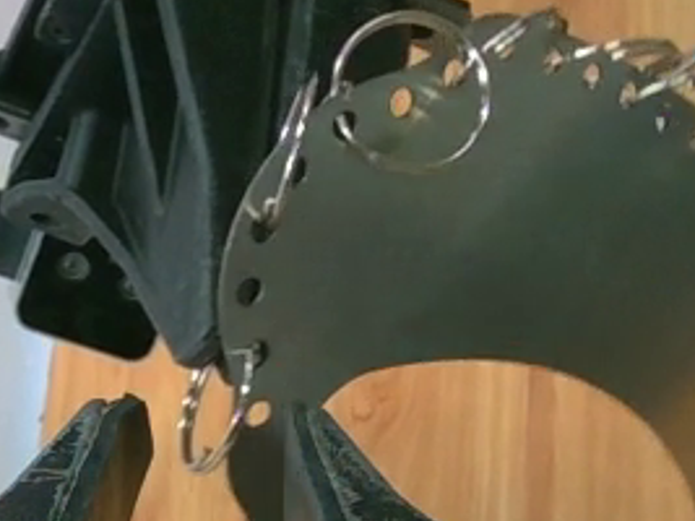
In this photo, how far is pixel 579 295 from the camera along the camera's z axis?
0.17m

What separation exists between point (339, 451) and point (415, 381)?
39.0cm

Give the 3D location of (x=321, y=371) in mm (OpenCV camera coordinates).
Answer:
(-4, 16, 164)

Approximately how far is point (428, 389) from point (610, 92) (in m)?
0.35

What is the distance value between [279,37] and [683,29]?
29.0 centimetres

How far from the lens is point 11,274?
305 millimetres

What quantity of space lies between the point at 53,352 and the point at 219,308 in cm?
67.1

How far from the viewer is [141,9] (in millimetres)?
206

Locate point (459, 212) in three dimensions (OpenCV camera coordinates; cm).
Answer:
(1.5, -0.7, 16.1)

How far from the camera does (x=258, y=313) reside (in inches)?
6.25

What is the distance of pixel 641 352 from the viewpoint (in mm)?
173

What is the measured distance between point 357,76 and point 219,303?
0.193 feet

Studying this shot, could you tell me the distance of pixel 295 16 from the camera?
0.657ft

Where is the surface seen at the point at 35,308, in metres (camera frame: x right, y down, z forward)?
(-0.086, 0.013, 0.299)

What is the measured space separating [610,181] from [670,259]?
16mm

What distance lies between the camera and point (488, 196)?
161mm

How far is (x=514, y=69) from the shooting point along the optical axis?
156 millimetres

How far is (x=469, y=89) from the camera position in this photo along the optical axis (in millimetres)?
155
